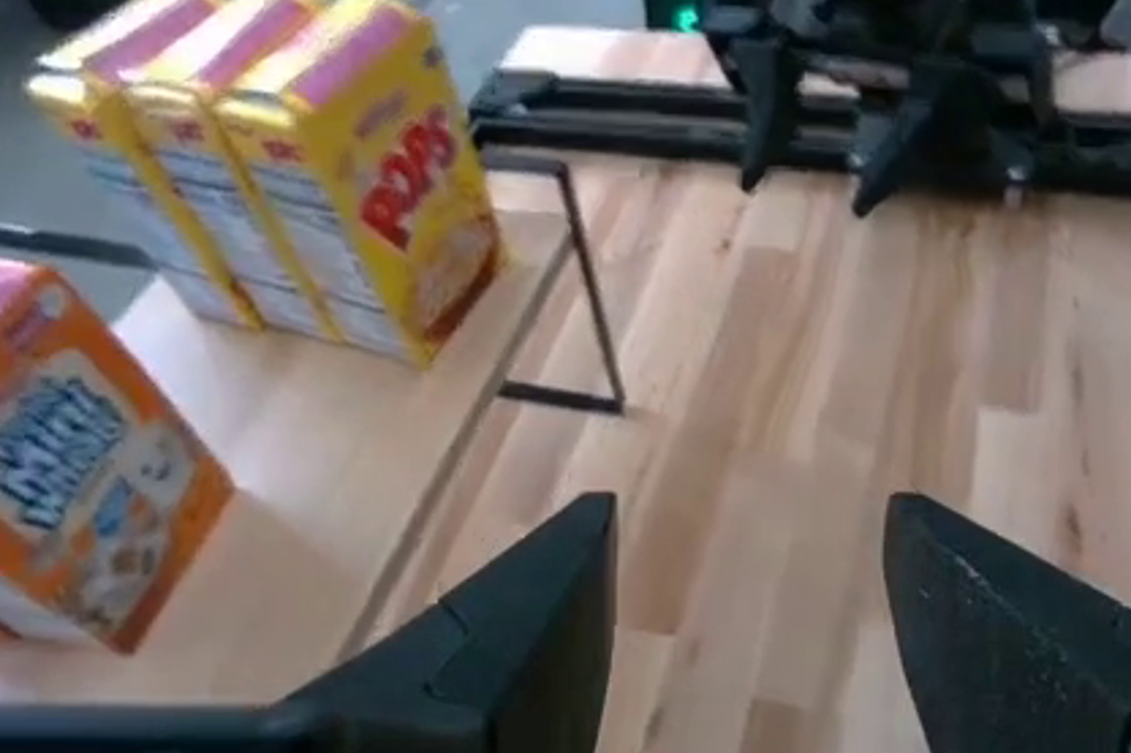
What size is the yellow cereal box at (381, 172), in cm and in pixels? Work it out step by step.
Real size ≈ 12.6 cm
Edge pixels: (302, 31), (462, 316)
Apparent size = √((462 - 302)² + (316 - 31)²) = 327 px
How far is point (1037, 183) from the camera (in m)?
0.619
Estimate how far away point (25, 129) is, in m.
2.591
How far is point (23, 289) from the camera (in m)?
0.245
